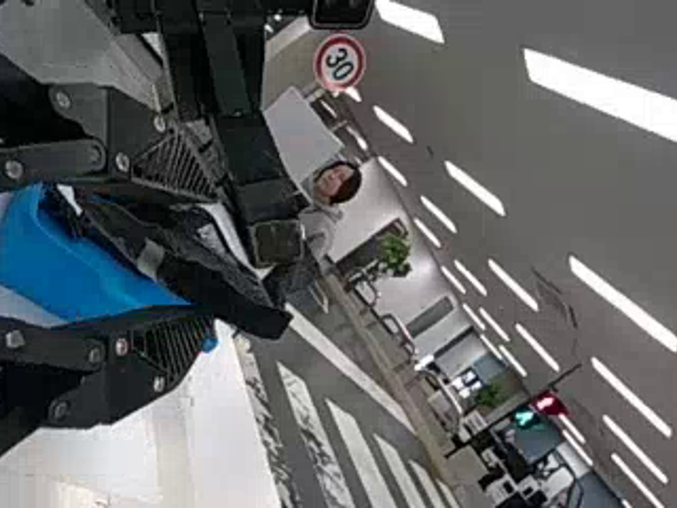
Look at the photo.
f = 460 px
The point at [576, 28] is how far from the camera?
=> 263.4 centimetres
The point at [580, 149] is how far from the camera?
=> 333.5 centimetres
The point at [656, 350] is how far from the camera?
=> 422.2 centimetres
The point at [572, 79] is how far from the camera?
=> 281.8 centimetres
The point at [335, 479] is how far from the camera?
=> 288.5 centimetres
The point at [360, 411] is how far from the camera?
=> 453.6 centimetres
